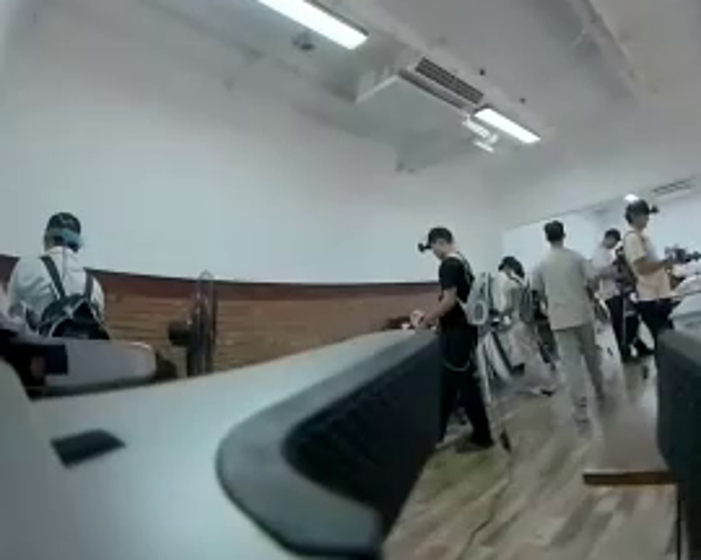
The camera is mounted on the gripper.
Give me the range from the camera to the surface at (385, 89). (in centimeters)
290.1 cm
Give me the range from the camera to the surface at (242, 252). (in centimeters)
355.5 cm
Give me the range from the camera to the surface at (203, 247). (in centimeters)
335.4 cm
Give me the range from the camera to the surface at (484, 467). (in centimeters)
254.6 cm
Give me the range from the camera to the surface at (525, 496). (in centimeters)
201.3 cm
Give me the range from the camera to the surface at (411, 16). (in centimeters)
273.8 cm
